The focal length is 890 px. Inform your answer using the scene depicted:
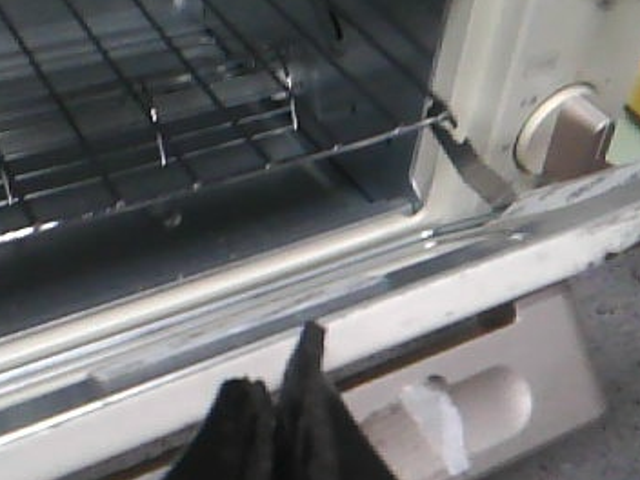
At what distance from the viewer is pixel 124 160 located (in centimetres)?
36.3

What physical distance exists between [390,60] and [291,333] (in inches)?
5.38

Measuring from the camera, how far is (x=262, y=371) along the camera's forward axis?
0.694 ft

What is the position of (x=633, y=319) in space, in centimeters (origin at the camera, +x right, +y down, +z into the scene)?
(12.4, 3.1, 35.9)

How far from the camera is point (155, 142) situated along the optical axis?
0.374m

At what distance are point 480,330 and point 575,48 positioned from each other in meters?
0.096

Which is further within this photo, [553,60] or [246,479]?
[553,60]

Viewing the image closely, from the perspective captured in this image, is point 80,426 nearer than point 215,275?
Yes

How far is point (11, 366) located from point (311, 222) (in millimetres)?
126

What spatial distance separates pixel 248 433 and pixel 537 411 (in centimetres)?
19.2

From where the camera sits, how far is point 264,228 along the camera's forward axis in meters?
0.339

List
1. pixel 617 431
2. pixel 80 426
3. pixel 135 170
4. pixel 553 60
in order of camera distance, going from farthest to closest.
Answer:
pixel 135 170 → pixel 617 431 → pixel 553 60 → pixel 80 426

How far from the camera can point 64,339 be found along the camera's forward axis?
0.271 metres

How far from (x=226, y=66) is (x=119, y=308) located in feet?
0.558

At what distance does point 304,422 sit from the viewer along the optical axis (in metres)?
0.104

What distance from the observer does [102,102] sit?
389 millimetres

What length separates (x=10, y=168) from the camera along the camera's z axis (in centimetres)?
34.9

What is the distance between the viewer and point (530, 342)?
0.924 feet

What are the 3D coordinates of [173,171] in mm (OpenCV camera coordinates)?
(-60, -28, 363)

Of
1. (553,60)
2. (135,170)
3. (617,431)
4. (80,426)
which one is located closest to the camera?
(80,426)

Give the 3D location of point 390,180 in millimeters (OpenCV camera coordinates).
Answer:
(26, -22, 333)

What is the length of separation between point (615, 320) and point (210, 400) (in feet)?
0.678

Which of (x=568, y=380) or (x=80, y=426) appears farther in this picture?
(x=568, y=380)
